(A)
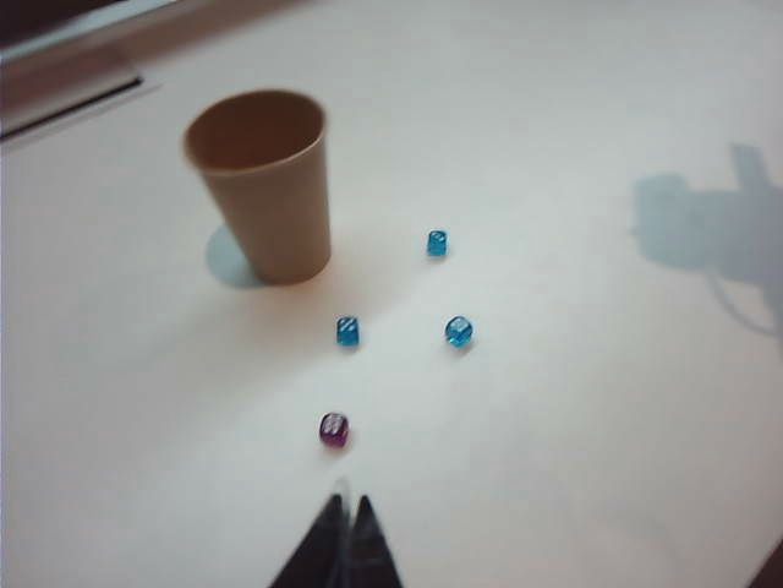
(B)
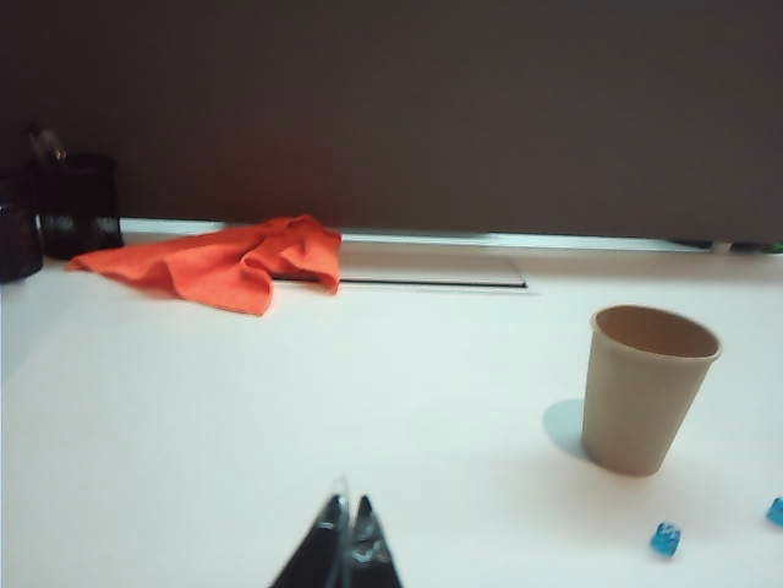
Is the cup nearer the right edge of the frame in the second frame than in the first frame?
yes
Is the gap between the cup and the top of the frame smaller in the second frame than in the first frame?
no
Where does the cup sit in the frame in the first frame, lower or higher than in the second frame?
higher
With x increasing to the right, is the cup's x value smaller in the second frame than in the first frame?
no
